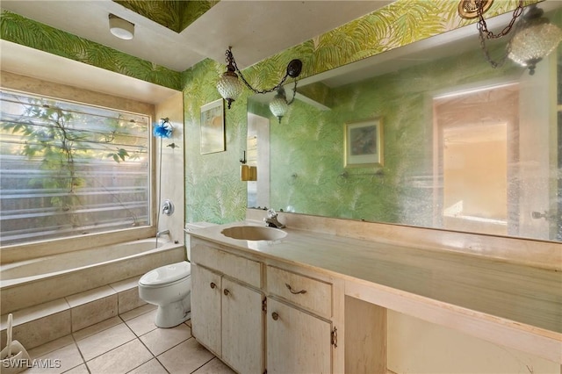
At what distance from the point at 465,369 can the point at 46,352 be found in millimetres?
2634

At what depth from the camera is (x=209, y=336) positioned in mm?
1434

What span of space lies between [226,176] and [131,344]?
1.51 m

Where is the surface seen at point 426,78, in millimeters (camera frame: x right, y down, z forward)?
(743, -554, 1108)

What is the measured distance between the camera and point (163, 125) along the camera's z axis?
2766mm

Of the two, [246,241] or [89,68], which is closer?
[246,241]

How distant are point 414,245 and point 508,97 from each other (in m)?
0.77

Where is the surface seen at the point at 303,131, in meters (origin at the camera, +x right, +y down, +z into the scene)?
(0.17, -0.42, 1.62)

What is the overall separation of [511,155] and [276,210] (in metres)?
1.37

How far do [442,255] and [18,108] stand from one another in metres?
3.79

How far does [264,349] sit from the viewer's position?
1.13m

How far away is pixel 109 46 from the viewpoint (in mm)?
2115

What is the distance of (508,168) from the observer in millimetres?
923

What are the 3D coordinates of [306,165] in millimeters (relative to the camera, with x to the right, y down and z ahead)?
(192, -160, 1608)

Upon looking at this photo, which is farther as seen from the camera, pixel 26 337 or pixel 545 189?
pixel 26 337

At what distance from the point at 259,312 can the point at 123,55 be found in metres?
2.71

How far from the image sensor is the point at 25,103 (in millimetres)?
2240

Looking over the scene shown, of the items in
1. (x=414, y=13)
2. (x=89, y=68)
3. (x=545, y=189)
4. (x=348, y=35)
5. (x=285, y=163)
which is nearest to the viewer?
(x=545, y=189)

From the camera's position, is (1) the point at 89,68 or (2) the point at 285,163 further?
(1) the point at 89,68

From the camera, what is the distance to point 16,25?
1.66 meters

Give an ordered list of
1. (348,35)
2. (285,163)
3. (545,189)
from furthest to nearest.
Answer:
(285,163)
(348,35)
(545,189)

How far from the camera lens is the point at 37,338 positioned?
161cm

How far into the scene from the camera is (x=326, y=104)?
4.89 ft
